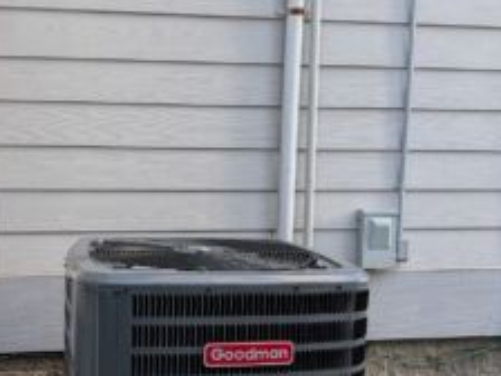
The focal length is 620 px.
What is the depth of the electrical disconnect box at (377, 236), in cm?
235.0
